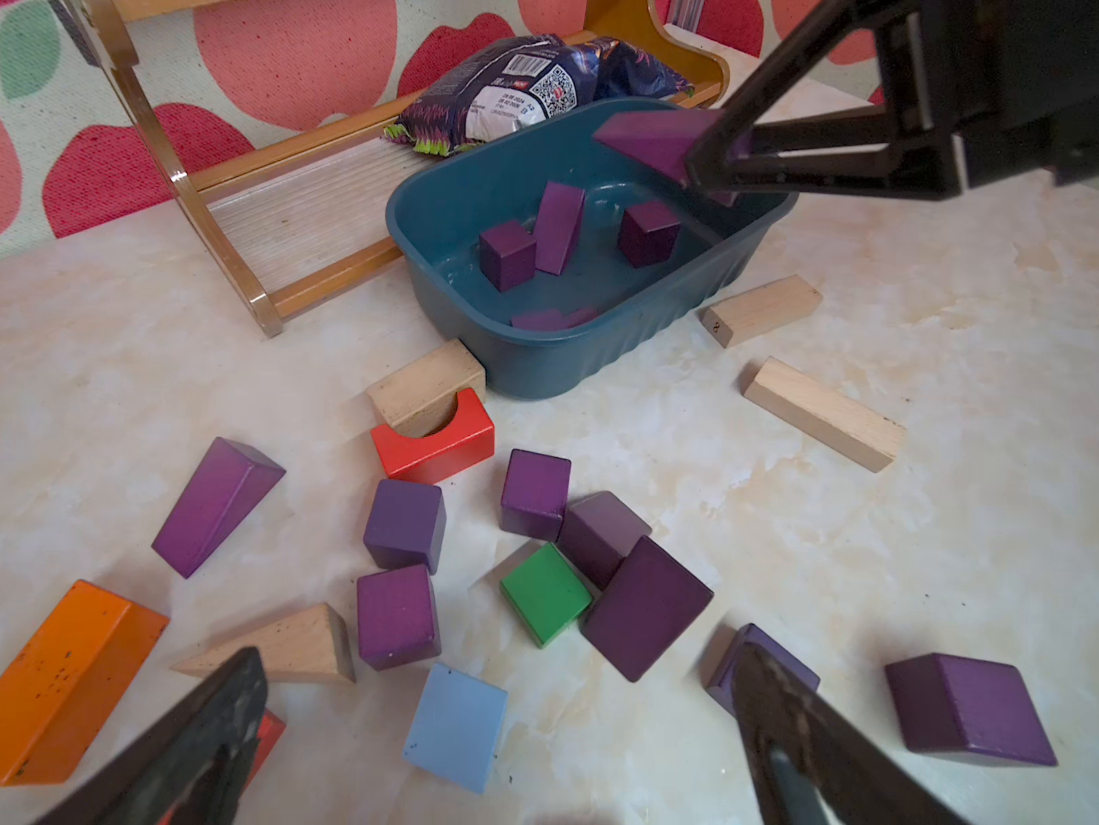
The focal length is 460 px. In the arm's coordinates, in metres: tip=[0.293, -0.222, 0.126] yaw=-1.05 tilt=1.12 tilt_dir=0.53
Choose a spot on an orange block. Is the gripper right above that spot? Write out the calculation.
Orange block: pixel (27, 734)
Spot straight below the gripper: (495, 711)
Error right in the image ≈ -0.165 m
Error up in the image ≈ -0.007 m
Image right, in the arm's axes = (cos(yaw), sin(yaw)) = (cos(-1.05), sin(-1.05)) = (0.498, -0.867)
Image up, in the arm's axes = (-sin(yaw), cos(yaw)) = (0.867, 0.498)
Move = error right * image right + error up * image up = -0.165 * (0.498, -0.867) + (-0.007) * (0.867, 0.498) = (-0.088, 0.140) m
New position = tip + move = (0.293, -0.222) + (-0.088, 0.140) = (0.205, -0.082) m
Length of the move = sqrt((-0.088)^2 + 0.140^2) = 0.165 m
Lined up (within 0.02 m)? 0.165 >= 0.02, so no
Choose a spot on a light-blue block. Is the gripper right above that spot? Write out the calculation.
Light-blue block: pixel (461, 706)
Spot straight below the gripper: (495, 711)
Error right in the image ≈ -0.012 m
Error up in the image ≈ 0.001 m
Image right, in the arm's axes = (cos(yaw), sin(yaw)) = (cos(-1.05), sin(-1.05)) = (0.498, -0.867)
Image up, in the arm's axes = (-sin(yaw), cos(yaw)) = (0.867, 0.498)
Move = error right * image right + error up * image up = -0.012 * (0.498, -0.867) + 0.001 * (0.867, 0.498) = (-0.005, 0.011) m
New position = tip + move = (0.293, -0.222) + (-0.005, 0.011) = (0.288, -0.211) m
Length of the move = sqrt((-0.005)^2 + 0.011^2) = 0.012 m
Lined up (within 0.02 m)? 0.012 < 0.02, so yes
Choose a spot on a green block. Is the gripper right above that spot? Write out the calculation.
Green block: pixel (549, 597)
Spot straight below the gripper: (495, 711)
Error right in the image ≈ 0.023 m
Error up in the image ≈ 0.041 m
Image right, in the arm's axes = (cos(yaw), sin(yaw)) = (cos(-1.05), sin(-1.05)) = (0.498, -0.867)
Image up, in the arm's axes = (-sin(yaw), cos(yaw)) = (0.867, 0.498)
Move = error right * image right + error up * image up = 0.023 * (0.498, -0.867) + 0.041 * (0.867, 0.498) = (0.047, 0.000) m
New position = tip + move = (0.293, -0.222) + (0.047, 0.000) = (0.340, -0.222) m
Length of the move = sqrt(0.047^2 + 0.000^2) = 0.047 m
Lined up (within 0.02 m)? 0.047 >= 0.02, so no
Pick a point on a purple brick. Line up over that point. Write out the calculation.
Purple brick: pixel (237, 474)
Spot straight below the gripper: (495, 711)
Error right in the image ≈ -0.127 m
Error up in the image ≈ 0.094 m
Image right, in the arm's axes = (cos(yaw), sin(yaw)) = (cos(-1.05), sin(-1.05)) = (0.498, -0.867)
Image up, in the arm's axes = (-sin(yaw), cos(yaw)) = (0.867, 0.498)
Move = error right * image right + error up * image up = -0.127 * (0.498, -0.867) + 0.094 * (0.867, 0.498) = (0.018, 0.157) m
New position = tip + move = (0.293, -0.222) + (0.018, 0.157) = (0.311, -0.065) m
Length of the move = sqrt(0.018^2 + 0.157^2) = 0.158 m
Lined up before moving (within 0.02 m)? 0.158 >= 0.02, so no
